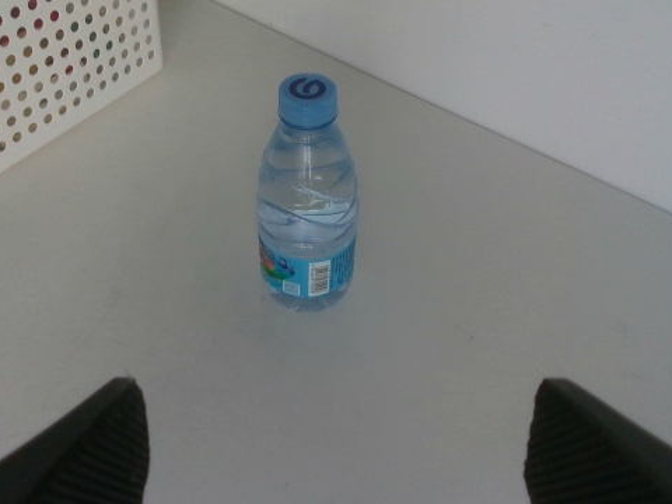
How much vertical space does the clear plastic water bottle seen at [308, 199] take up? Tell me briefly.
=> It's 16.2 centimeters tall.
